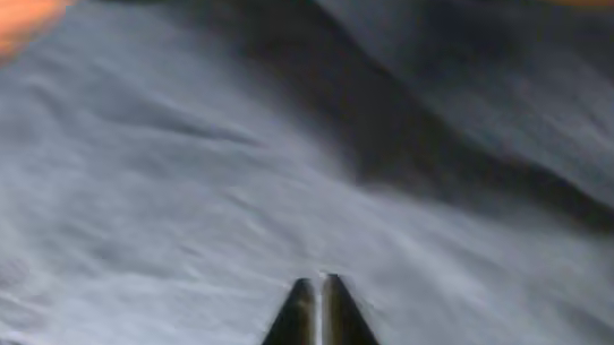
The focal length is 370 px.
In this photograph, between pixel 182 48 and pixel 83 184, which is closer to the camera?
pixel 182 48

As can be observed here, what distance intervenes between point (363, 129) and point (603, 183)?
98 millimetres

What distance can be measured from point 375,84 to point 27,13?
0.188 m

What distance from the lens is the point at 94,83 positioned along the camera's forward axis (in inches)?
7.89

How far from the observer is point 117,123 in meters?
0.205

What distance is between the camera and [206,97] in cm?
18.2

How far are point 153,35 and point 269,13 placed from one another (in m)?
0.062

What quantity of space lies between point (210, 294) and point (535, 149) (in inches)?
7.35

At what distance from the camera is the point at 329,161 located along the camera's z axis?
17.4cm

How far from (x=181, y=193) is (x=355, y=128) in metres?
0.106

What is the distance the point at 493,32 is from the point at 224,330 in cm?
21.0

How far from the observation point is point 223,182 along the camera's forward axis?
0.645 ft

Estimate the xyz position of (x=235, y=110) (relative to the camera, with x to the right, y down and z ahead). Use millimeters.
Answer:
(-35, -30, 180)

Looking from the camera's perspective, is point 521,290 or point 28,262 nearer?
point 521,290

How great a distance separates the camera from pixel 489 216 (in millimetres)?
158

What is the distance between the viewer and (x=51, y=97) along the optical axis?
21.3 centimetres

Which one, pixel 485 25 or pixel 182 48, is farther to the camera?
pixel 182 48

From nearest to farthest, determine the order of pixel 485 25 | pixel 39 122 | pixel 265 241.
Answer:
pixel 485 25
pixel 265 241
pixel 39 122

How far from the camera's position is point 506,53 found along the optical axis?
0.447 ft

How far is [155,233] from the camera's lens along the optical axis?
8.72 inches

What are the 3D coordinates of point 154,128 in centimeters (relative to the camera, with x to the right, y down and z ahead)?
(-8.2, -2.4, 19.9)

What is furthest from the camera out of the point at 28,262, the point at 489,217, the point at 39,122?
the point at 28,262

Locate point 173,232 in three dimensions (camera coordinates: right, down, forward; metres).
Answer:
(-0.078, 0.035, 0.217)
